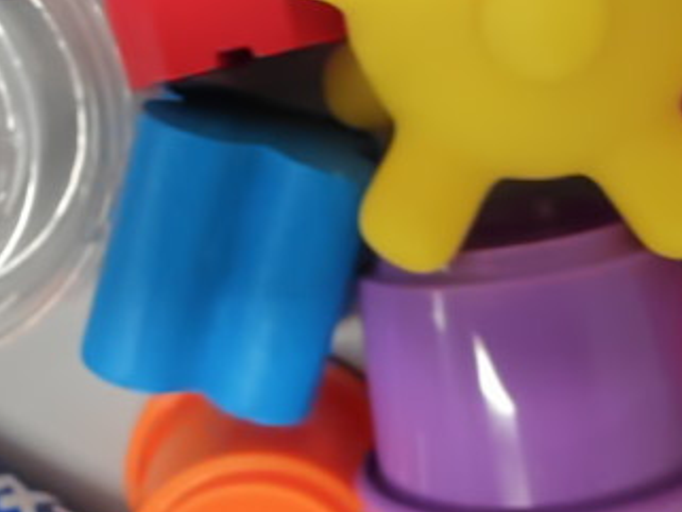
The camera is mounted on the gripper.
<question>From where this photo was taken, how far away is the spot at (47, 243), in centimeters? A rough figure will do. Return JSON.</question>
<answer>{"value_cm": 18}</answer>
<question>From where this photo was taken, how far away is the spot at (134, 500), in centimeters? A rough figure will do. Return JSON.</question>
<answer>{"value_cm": 20}</answer>
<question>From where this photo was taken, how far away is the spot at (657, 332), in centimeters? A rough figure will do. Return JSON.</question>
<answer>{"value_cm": 15}</answer>
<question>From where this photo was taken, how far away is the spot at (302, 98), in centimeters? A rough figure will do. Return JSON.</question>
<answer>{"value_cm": 17}</answer>
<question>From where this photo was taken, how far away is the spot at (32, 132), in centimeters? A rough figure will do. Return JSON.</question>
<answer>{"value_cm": 17}</answer>
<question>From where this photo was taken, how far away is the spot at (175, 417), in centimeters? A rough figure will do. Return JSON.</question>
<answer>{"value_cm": 19}</answer>
